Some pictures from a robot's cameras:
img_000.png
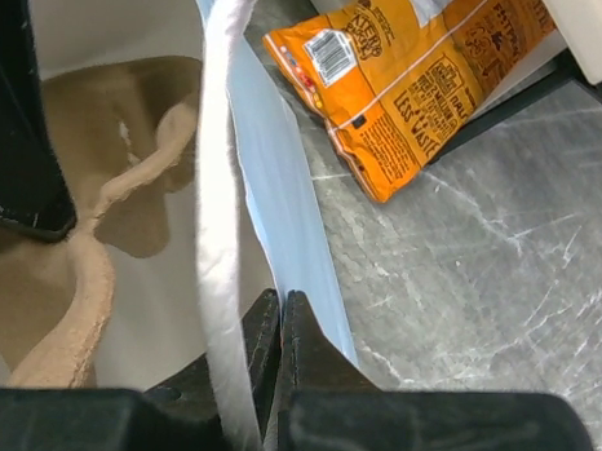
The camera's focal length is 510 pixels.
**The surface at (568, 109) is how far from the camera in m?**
0.571 m

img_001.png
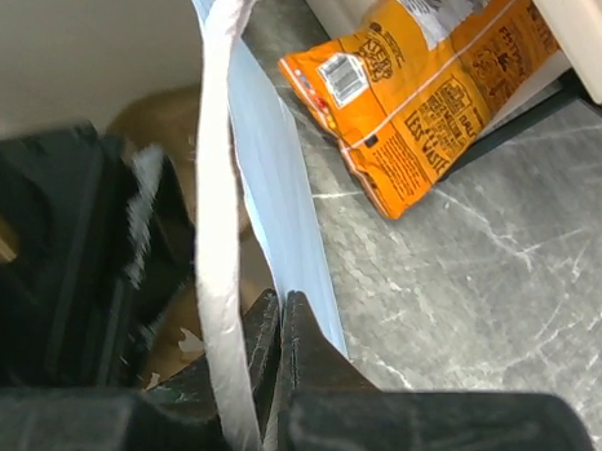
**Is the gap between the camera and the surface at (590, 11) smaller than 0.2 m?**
Nope

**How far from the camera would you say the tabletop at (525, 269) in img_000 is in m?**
0.531 m

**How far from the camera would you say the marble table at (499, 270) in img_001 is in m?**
0.527 m

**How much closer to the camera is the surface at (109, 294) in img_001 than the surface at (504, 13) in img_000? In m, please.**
0.326 m

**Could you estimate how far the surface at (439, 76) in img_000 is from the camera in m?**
0.455 m

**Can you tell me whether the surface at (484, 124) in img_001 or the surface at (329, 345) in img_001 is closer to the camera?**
The surface at (329, 345) in img_001

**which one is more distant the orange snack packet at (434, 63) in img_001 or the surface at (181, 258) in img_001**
The orange snack packet at (434, 63) in img_001

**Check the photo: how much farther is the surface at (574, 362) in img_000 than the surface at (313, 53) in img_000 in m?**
0.129 m

